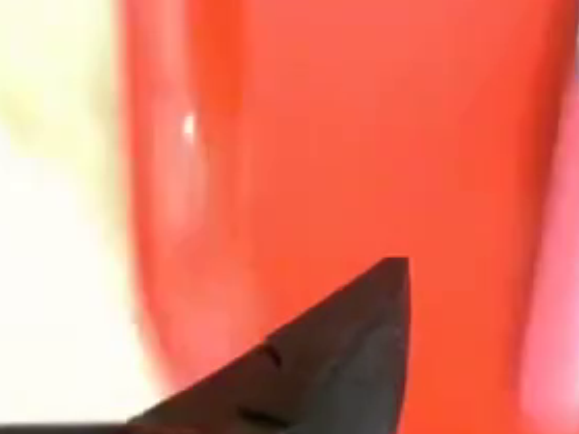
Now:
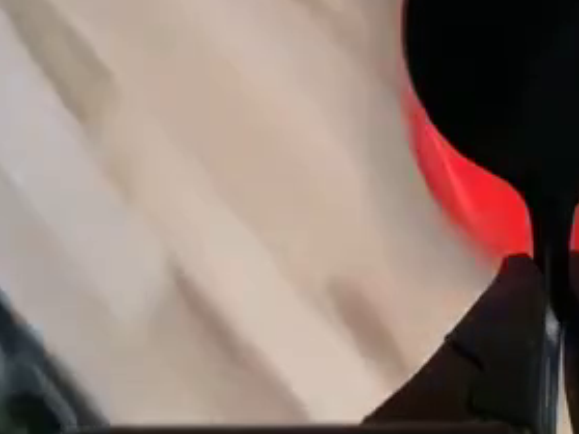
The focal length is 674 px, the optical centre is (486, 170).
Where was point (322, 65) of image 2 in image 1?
[69, 201]
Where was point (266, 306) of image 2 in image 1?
out of view
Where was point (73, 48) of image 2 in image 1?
out of view
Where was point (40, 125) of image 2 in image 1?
out of view
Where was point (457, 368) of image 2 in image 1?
on the gripper
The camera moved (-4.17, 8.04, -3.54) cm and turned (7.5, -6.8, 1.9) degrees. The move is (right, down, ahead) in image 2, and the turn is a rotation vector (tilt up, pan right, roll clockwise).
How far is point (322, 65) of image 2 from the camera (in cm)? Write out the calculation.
In image 1: (69, 201)
Lens distortion: small
Corrected for the turn = (69, 201) rotated by (-7.5, 6.8, -1.9) degrees = (170, 298)
Disparity in y = 298 - 65 = 233 px
Pixels from centre = 298 - 170 = 128 px
Depth = (focal length * move down - pixels from centre * move ahead) / disparity = (674 * 8.04 - 128 * (-3.54)) / 233 = (5418.96 - (-453.12)) / 233 = 5872.08 / 233 = 25.2 cm
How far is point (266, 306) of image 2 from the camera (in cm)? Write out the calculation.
In image 1: out of view, so can't triangulate
Depth by eye: about 27.7 cm
